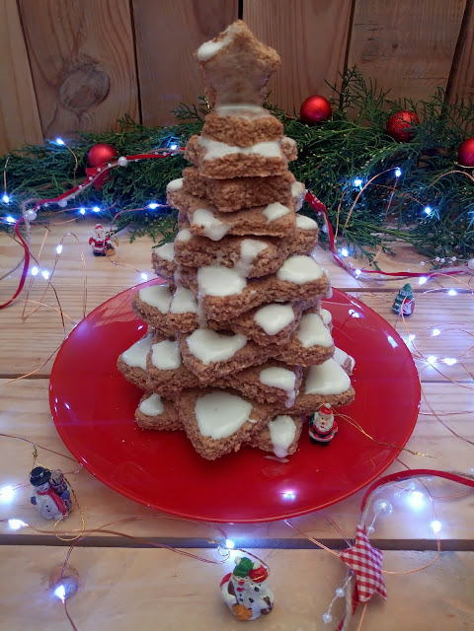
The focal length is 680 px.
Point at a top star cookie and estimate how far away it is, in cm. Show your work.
Position in the image: (236, 67)
Edges: (233, 105), (240, 20)
Apparent span = √((240 - 233)² + (105 - 20)²) = 85 px
True span ≈ 4.7 cm
Depth = focal length · true span / apparent span = 680 · 4.7 / 85 = 37.6 cm
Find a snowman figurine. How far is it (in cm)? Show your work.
Position in the image: (247, 590)
Edges: (240, 557), (253, 619)
Apparent span = √((253 - 240)² + (619 - 557)²) = 63 px
True span ≈ 3.5 cm
Depth = focal length · true span / apparent span = 680 · 3.5 / 63 = 37.8 cm
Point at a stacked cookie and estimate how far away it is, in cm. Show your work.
Position in the image: (236, 279)
Edges: (236, 448), (239, 22)
Apparent span = √((239 - 236)² + (448 - 22)²) = 426 px
True span ≈ 26.3 cm
Depth = focal length · true span / apparent span = 680 · 26.3 / 426 = 42.0 cm
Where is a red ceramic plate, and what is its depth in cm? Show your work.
Position in the image: (243, 470)
Edges: (56, 423), (412, 429)
Apparent span = √((412 - 56)² + (429 - 423)²) = 356 px
True span ≈ 23.2 cm
Depth = focal length · true span / apparent span = 680 · 23.2 / 356 = 44.3 cm
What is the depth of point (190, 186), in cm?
42.0
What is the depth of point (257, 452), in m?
0.45
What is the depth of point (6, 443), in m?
0.47
